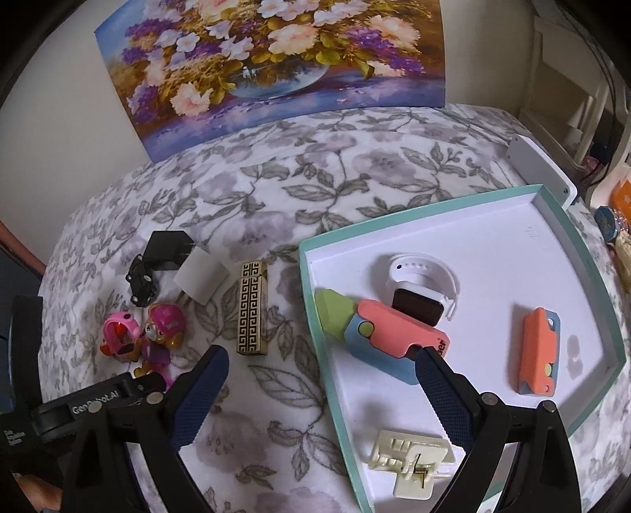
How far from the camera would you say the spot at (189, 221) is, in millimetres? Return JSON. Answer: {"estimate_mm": 268}
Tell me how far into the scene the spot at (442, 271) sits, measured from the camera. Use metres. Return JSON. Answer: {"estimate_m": 0.165}
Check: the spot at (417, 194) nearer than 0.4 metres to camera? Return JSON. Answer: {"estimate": true}
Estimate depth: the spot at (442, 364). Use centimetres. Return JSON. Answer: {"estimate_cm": 8.9}
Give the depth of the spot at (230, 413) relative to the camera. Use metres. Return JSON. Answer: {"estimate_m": 0.164}
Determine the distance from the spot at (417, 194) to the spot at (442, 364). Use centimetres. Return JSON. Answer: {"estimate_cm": 19.2}
